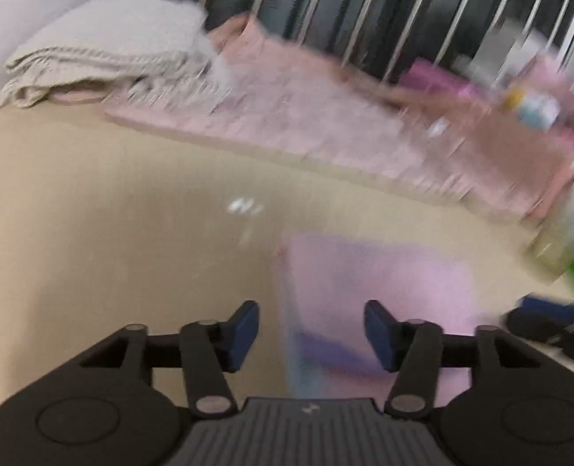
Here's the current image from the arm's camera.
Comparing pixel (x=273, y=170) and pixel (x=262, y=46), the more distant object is pixel (x=262, y=46).
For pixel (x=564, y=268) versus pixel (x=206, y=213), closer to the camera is pixel (x=206, y=213).
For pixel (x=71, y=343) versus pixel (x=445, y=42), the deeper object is pixel (x=445, y=42).
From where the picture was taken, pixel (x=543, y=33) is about 707 mm away.
